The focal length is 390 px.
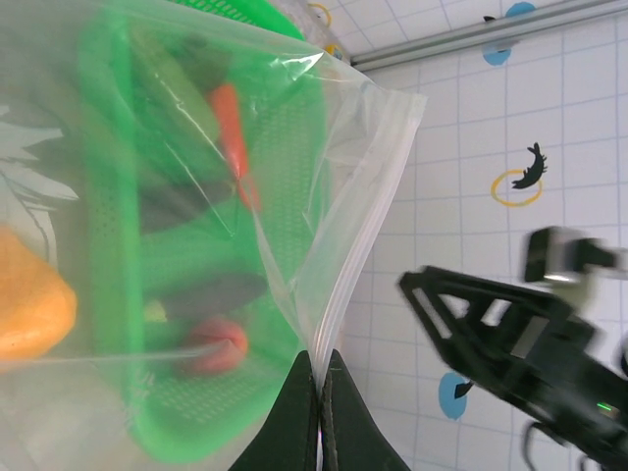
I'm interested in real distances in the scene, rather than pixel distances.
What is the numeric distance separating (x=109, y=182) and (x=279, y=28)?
0.226 meters

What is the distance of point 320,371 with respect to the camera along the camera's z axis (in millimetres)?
80

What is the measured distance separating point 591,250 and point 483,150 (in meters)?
0.504

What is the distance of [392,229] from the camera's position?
0.782 meters

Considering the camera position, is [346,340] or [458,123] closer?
[458,123]

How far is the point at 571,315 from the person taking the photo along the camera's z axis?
221 mm

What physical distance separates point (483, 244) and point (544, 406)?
0.520 metres

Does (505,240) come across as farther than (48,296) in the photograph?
Yes

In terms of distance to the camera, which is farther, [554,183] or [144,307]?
[554,183]

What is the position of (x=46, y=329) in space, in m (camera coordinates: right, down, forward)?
(-0.196, 0.068, 0.280)

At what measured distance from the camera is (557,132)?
65.7 centimetres

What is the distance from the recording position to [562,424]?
0.768ft

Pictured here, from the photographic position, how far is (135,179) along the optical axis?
0.339 m

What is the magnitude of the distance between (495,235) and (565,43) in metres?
0.352

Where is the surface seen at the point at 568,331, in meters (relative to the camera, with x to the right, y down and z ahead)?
(0.148, 0.054, 0.221)

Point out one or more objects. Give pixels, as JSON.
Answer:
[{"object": "zipper", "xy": [369, 235]}]

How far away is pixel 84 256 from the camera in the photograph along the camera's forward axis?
0.999ft

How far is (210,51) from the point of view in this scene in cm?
36.8
